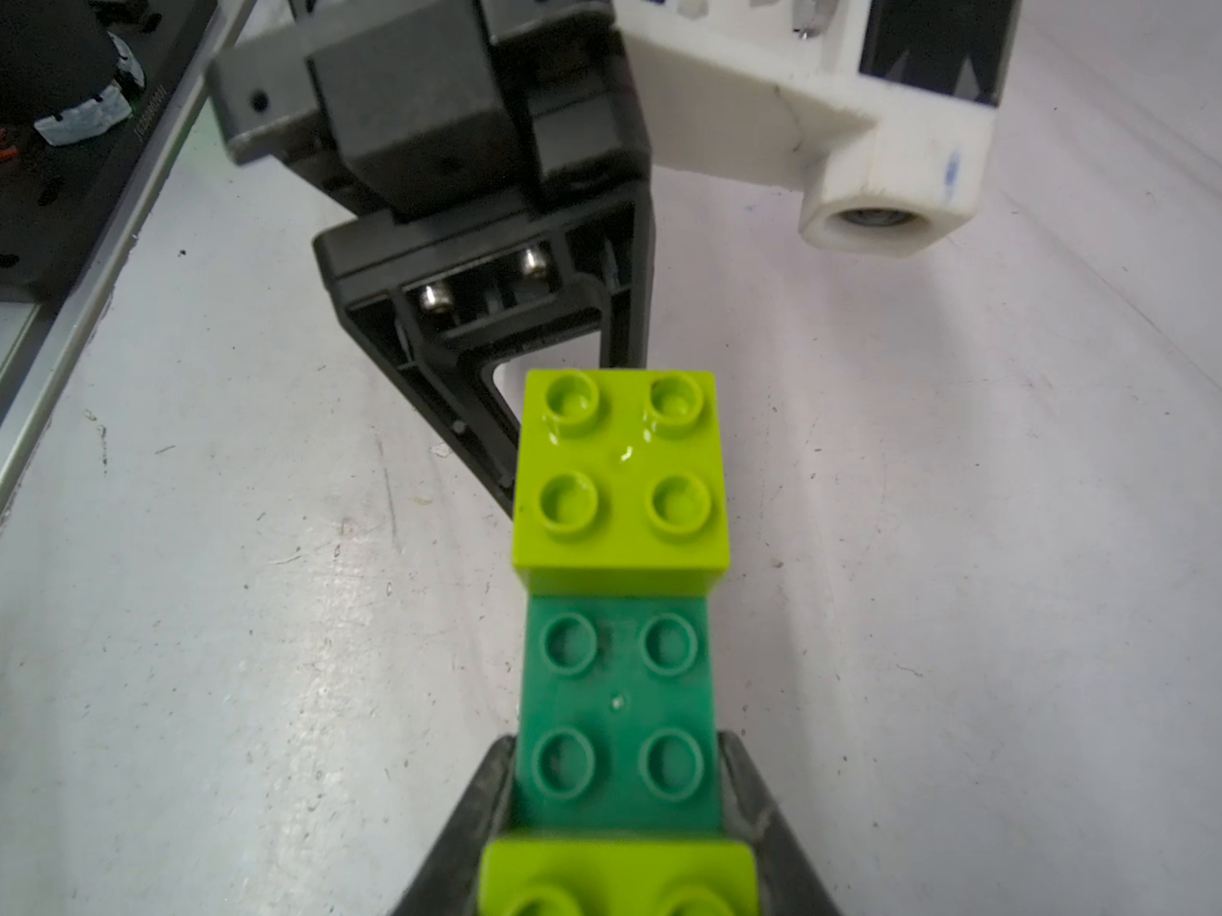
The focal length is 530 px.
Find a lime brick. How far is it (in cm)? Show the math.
Pixel: (620, 493)
Edge pixels: (516, 482), (723, 484)
Span in pixels = √((723 - 516)² + (484 - 482)²) = 207 px
Actual span ≈ 3.2 cm
Distance from the camera = focal length · actual span / span in pixels = 530 · 3.2 / 207 = 8.2 cm
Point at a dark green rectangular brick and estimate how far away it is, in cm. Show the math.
Pixel: (614, 656)
Edge pixels: (520, 712), (713, 716)
Span in pixels = √((713 - 520)² + (716 - 712)²) = 193 px
Actual span ≈ 2.9 cm
Distance from the camera = focal length · actual span / span in pixels = 530 · 2.9 / 193 = 8.0 cm
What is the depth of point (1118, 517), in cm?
19.6
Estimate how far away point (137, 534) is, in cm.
16.3
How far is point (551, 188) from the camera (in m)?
0.09
